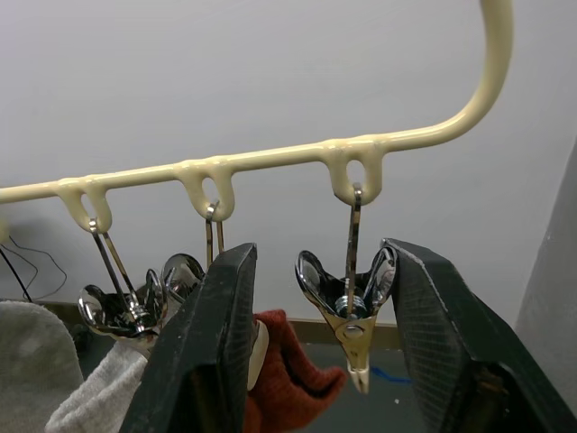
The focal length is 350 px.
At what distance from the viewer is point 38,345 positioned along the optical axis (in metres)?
0.135

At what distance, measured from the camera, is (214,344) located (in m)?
0.061

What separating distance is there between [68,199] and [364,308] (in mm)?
116

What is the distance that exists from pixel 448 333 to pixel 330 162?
0.063 m

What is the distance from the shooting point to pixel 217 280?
0.075m

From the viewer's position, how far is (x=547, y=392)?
5.7 cm

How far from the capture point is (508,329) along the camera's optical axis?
6.4 cm

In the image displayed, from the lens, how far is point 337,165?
0.111 m

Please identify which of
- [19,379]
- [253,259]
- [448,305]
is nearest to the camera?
[448,305]

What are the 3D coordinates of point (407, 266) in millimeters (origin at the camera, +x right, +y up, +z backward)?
(29, -13, -86)

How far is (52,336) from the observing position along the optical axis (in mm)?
140

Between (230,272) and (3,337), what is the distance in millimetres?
110

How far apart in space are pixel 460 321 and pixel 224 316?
4.3cm

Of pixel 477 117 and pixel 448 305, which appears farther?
pixel 477 117

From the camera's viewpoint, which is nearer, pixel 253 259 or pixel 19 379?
pixel 253 259

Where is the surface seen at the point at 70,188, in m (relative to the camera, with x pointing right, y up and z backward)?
(-0.082, 0.009, -0.131)

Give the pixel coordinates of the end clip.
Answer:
(351, 312)

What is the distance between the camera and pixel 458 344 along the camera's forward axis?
0.061 m
